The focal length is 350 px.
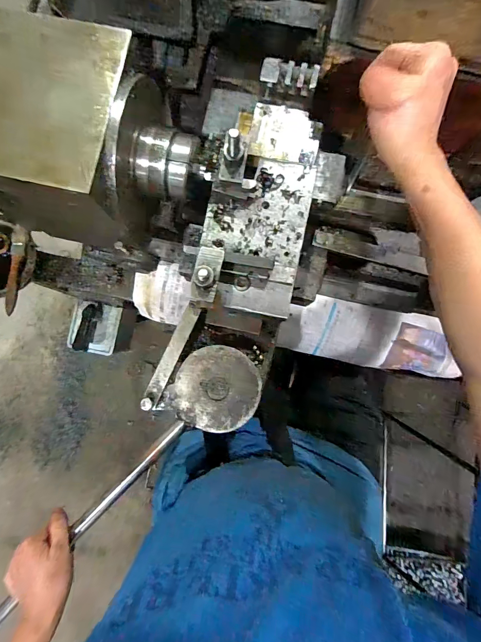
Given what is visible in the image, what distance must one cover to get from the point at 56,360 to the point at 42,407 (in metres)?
0.183

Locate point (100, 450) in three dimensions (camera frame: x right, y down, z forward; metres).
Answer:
(-0.515, 0.474, 1.251)

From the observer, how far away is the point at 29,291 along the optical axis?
130.1cm

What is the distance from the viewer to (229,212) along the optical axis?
0.391 metres

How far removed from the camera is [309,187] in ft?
1.305

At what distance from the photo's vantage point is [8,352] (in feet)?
4.314

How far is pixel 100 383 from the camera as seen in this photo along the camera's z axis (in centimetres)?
130.7

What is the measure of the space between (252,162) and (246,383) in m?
0.248

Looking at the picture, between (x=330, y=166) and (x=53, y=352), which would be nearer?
(x=330, y=166)

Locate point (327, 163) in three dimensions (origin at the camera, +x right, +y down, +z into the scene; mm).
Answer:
(113, -205, 460)

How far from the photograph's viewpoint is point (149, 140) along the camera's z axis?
0.339 meters

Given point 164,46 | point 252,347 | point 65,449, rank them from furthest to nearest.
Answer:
1. point 65,449
2. point 164,46
3. point 252,347

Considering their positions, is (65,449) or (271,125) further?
(65,449)

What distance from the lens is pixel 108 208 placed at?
0.327 meters

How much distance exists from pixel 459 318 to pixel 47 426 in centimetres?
140.7

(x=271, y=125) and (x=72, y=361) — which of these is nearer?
(x=271, y=125)

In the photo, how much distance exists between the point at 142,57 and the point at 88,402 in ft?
3.774

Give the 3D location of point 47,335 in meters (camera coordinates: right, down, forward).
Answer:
(-0.747, 0.054, 1.307)

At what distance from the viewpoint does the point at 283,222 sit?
393 mm

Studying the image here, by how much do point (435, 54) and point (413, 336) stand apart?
14.65 inches

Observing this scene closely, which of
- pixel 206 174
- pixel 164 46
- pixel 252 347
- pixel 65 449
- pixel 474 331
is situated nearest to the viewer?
pixel 474 331

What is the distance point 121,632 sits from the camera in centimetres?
27.4

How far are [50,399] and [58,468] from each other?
256 millimetres
